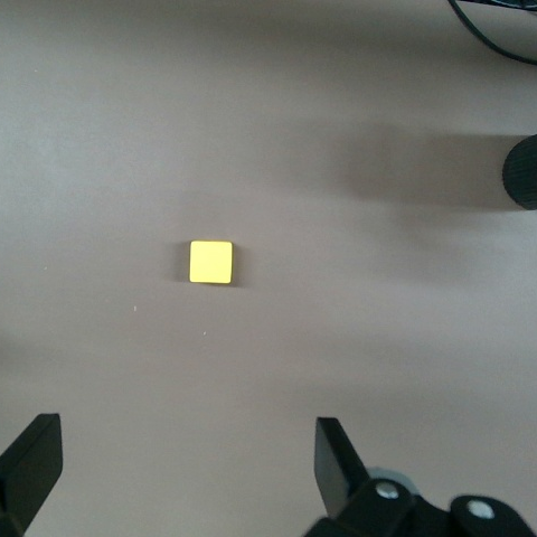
**Question:** For the fingers to point straight at the yellow block at x=212, y=256, how much horizontal and vertical travel is needed in mm? Answer in JSON. Use signs: + is left and up.
**Answer:** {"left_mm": -3, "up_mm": 34}

**Question:** What forward distance along the tool axis separates the fingertips from the yellow block at x=212, y=256 in mm? Answer in JSON.
**Answer:** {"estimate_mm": 365}

